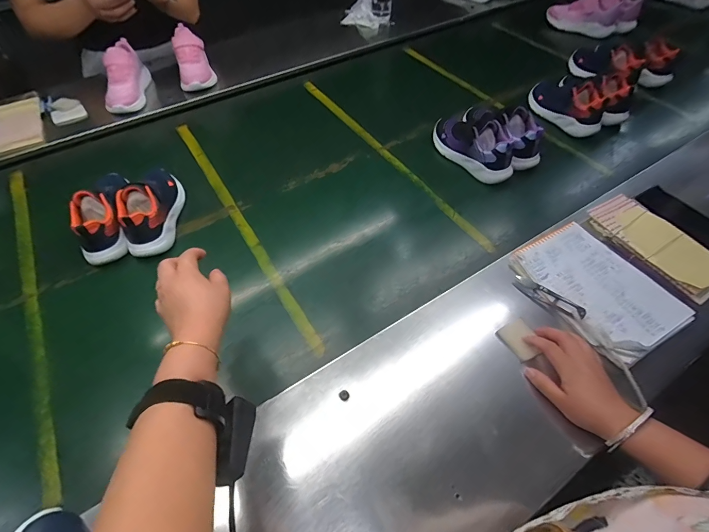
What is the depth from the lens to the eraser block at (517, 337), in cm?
49.1
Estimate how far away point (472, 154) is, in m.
0.71
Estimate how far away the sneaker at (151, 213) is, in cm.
64.4
